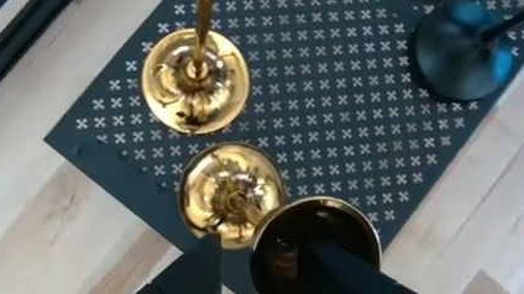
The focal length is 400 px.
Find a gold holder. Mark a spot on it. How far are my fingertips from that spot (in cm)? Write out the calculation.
Where the fingertips would meet: at (263, 254), depth ~ 11.0 cm
Gold holder: at (194, 73), depth ~ 23.2 cm
Ahead = object depth - fingertip depth = 23.2 - 11.0 = 12.2 cm
Right of the fingertips ~ -2.8 cm
Down from the fingertips ~ -8.4 cm
Straight-line distance = sqrt(ahead**2 + right**2 + down**2) = sqrt(12.2**2 + (-2.8)**2 + (-8.4)**2) = 15.1 cm
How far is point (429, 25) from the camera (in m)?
0.26
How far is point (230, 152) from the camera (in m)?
0.25
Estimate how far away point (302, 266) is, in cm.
10.1
